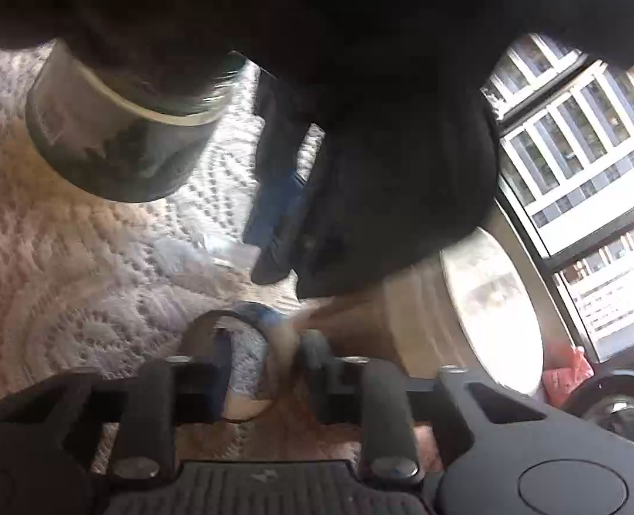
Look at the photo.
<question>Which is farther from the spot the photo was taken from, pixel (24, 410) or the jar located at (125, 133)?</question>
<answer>the jar located at (125, 133)</answer>
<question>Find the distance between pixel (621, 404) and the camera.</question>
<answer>about 1176 millimeters</answer>
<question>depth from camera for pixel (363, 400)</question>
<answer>about 80 millimeters</answer>
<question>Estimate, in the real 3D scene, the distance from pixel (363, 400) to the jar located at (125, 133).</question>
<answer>about 109 millimeters</answer>
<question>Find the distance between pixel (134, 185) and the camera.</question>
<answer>about 150 millimeters</answer>
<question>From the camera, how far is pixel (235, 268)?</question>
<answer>about 193 millimeters</answer>
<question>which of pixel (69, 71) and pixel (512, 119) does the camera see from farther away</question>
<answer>pixel (512, 119)</answer>
